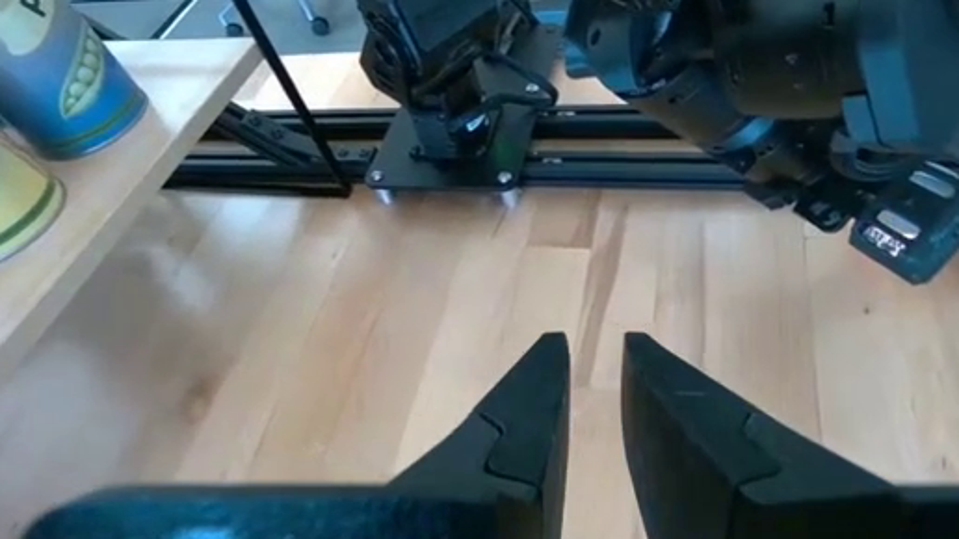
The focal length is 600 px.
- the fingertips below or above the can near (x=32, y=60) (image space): Below.
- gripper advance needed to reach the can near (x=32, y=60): 224 millimetres.
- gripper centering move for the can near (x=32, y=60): Left 270 millimetres and up 47 millimetres.
